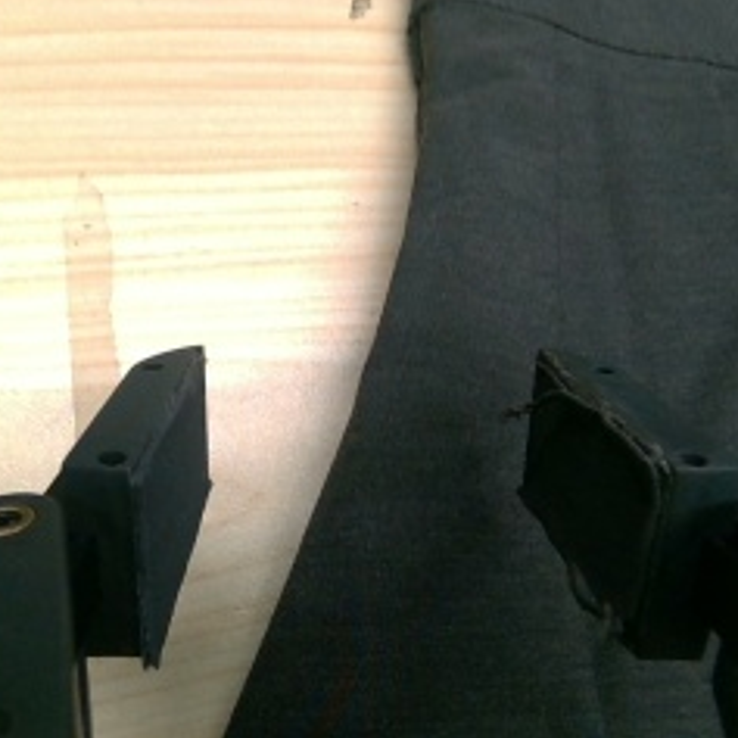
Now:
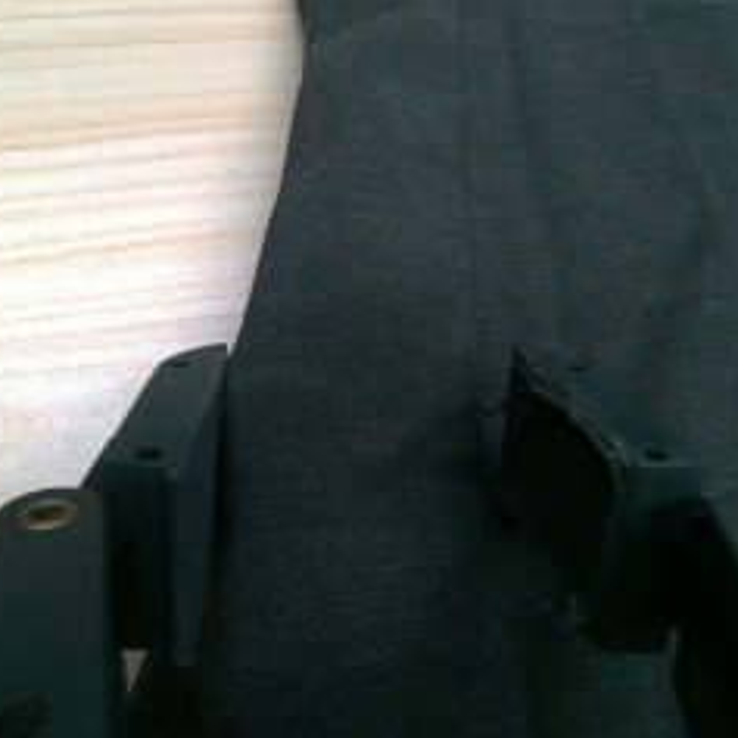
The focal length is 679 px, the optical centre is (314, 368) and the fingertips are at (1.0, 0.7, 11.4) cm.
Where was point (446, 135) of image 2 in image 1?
[544, 189]
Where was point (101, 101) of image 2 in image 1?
[244, 136]
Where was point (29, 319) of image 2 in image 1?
[189, 317]
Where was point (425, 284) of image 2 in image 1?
[522, 314]
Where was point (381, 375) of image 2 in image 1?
[487, 384]
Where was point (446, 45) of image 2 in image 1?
[546, 111]
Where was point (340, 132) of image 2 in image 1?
[460, 182]
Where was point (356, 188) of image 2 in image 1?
[473, 230]
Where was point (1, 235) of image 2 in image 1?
[165, 245]
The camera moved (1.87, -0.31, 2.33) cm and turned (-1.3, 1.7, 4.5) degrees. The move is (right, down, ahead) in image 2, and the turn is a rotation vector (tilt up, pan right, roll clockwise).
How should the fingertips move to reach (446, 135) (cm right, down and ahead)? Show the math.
Match in image 1: (544, 189)
Lens distortion: small
With the camera's turn undone = (544, 189) rotated by (1.3, -1.7, -4.5) degrees = (508, 157)
Disparity in x = 508 - 446 = 62 px
Pixels from centre = 508 - 314 = 194 px
Depth = (focal length * move right - pixels from centre * move ahead) / disparity = (679 * 1.87 - 194 * 2.33) / 62 = (1269.73 - 452.02) / 62 = 817.71 / 62 = 13.2 cm
Right of the camera = (x - centre x) * depth / focal length = (446 - 314) * 13.2 / 679 = 2.6 cm
Down from the camera = (y - centre y) * depth / focal length = (135 - 368) * 13.2 / 679 = -4.5 cm
From the fingertips = (right, down, depth) - fingertips = (2.6, -4.5, 13.2) - (1.0, 0.7, 11.4) = (1.6, -5.2, 1.8) cm
Would the fingertips close on that exact spot? no
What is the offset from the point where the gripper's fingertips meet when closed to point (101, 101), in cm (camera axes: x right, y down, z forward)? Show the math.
Match in image 1: (244, 136)
Lens distortion: small
With the camera's turn undone = (244, 136) rotated by (1.3, -1.7, -4.5) degrees = (204, 125)
Disparity in x = 204 - 101 = 103 px
Pixels from centre = 204 - 314 = -110 px
Depth = (focal length * move right - pixels from centre * move ahead) / disparity = (679 * 1.87 - (-110) * 2.33) / 103 = (1269.73 - (-256.3)) / 103 = 1526.03 / 103 = 14.8 cm
Right of the camera = (x - centre x) * depth / focal length = (101 - 314) * 14.8 / 679 = -4.6 cm
Down from the camera = (y - centre y) * depth / focal length = (101 - 368) * 14.8 / 679 = -5.8 cm
From the fingertips = (right, down, depth) - fingertips = (-4.6, -5.8, 14.8) - (1.0, 0.7, 11.4) = (-5.6, -6.5, 3.4) cm
Would the fingertips close on that exact spot? no
